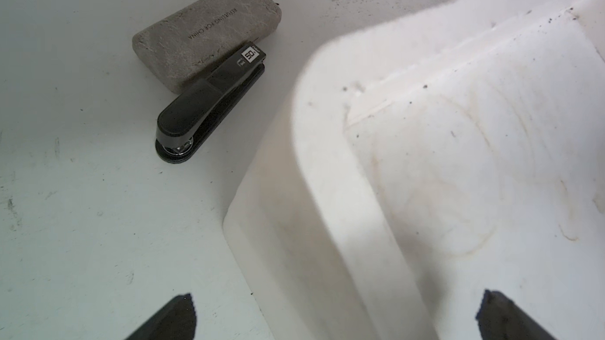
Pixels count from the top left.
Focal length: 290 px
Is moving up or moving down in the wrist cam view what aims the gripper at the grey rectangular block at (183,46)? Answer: up
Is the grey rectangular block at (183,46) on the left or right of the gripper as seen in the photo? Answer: left
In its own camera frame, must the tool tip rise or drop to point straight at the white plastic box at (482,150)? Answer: up
